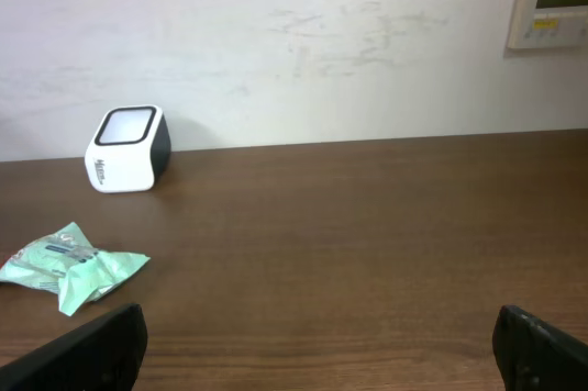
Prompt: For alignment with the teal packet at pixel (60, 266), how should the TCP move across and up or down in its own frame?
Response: left: 23.7 cm / down: 12.6 cm

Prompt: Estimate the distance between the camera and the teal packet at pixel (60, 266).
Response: 32.4 cm

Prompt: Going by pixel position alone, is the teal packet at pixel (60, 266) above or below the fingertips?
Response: above

